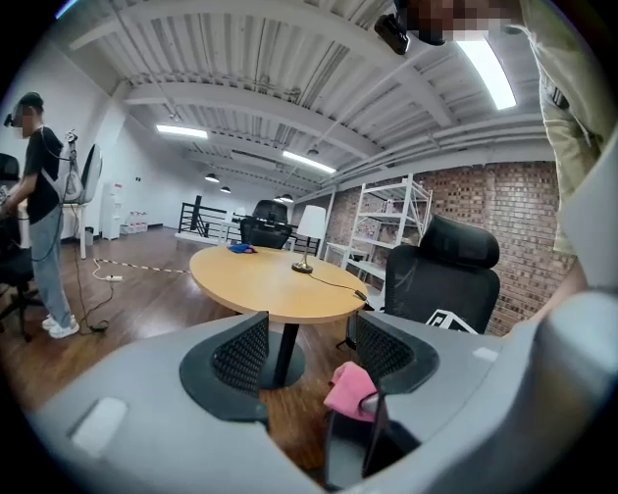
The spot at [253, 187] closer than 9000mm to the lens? yes
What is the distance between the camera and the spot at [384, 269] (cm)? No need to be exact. about 225cm
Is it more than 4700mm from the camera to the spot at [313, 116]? no
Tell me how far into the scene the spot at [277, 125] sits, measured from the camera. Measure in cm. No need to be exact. about 249cm
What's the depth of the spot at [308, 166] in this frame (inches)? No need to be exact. about 153in
